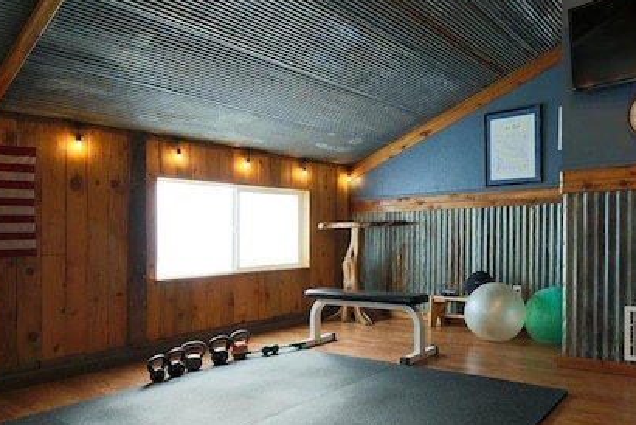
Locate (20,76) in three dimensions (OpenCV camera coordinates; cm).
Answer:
(-225, -104, 398)

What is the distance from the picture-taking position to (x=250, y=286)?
6207 millimetres

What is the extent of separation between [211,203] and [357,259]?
2.11 m

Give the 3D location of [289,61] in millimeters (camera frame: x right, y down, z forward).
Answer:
(-250, -1435, 4593)

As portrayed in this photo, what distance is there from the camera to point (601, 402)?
3.14m

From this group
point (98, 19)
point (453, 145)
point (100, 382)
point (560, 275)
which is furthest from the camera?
point (453, 145)

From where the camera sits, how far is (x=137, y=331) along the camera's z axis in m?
5.08

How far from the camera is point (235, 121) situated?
5.42 m

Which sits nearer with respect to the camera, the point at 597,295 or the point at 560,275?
the point at 597,295

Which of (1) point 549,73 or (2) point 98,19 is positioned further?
(1) point 549,73

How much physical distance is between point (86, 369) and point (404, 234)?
4.17 m

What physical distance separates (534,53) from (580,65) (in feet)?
5.60

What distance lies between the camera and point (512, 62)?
214 inches

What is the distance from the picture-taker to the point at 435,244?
6.48m

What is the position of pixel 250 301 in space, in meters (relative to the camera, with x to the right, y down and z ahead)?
(-0.83, 1.14, 6.20)

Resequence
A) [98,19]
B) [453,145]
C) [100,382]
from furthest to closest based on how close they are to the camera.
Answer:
[453,145] → [100,382] → [98,19]

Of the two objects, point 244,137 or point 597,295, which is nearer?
point 597,295

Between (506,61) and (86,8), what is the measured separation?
14.0 ft

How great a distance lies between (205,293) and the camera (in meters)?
5.73

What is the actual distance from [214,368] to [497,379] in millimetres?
2492

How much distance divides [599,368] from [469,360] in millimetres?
1144

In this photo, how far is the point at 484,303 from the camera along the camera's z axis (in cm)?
477

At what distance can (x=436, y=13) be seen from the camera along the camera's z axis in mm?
4334
